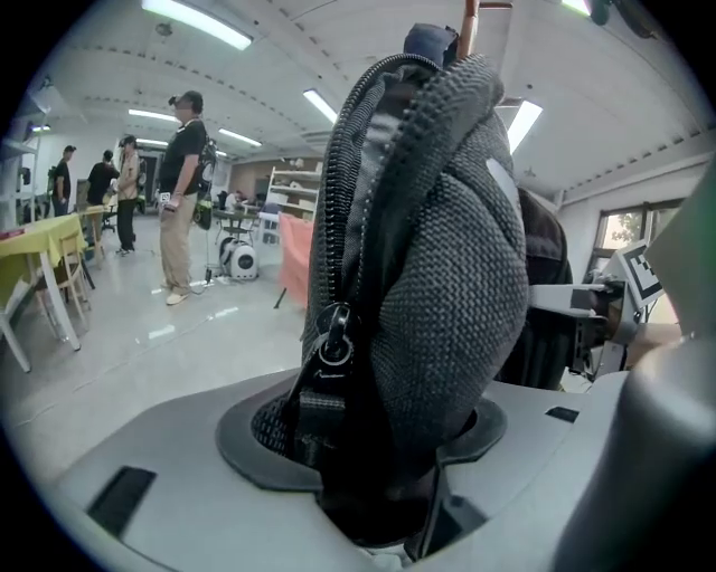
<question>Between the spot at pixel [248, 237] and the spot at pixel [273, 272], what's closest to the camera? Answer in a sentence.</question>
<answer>The nearer one is the spot at pixel [273, 272].</answer>
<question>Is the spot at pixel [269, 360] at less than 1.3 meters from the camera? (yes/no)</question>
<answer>Yes</answer>
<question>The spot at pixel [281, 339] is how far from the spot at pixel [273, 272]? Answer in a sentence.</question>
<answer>I'd say 1.36 meters.</answer>
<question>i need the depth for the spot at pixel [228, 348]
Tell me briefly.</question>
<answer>0.95 meters or so.</answer>
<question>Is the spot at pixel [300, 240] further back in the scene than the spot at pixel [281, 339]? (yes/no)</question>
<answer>Yes</answer>
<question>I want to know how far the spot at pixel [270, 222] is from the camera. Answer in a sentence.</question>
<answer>The spot at pixel [270, 222] sits about 2.12 meters away.</answer>
